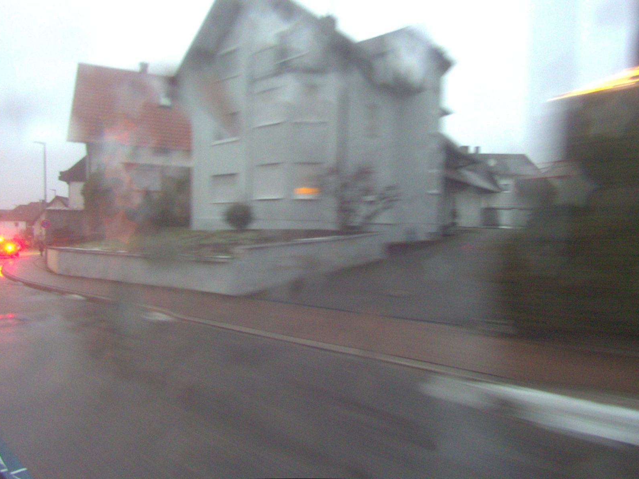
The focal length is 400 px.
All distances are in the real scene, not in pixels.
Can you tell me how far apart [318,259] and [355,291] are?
2.81 metres

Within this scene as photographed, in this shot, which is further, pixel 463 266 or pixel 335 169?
pixel 335 169

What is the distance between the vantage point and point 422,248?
48.3ft

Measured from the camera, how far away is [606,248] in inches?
190

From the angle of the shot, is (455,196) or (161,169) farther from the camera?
(455,196)

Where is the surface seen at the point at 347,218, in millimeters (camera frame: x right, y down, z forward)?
(914, -679, 13096)

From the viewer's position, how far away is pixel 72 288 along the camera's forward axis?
442 inches

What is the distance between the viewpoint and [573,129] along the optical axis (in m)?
5.36

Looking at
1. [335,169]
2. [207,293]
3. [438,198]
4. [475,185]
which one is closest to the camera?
[207,293]

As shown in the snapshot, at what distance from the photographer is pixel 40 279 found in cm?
1383

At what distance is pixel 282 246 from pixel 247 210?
302 cm

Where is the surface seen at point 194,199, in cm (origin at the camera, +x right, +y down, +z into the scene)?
(-593, -183, 1869)

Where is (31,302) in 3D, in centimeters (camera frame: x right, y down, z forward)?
(-673, 144, 904)

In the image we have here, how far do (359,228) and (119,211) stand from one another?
12603 millimetres

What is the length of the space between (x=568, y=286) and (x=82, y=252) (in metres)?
15.5

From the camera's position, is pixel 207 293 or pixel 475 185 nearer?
pixel 207 293

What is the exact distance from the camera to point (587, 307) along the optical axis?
482 cm

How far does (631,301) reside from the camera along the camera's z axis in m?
4.60

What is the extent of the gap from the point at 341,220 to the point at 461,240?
583cm

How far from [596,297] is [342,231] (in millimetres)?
8080

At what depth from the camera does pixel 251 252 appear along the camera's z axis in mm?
9692

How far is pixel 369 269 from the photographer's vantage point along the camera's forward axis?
1140 cm

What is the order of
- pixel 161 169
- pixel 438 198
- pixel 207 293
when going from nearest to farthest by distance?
1. pixel 207 293
2. pixel 438 198
3. pixel 161 169
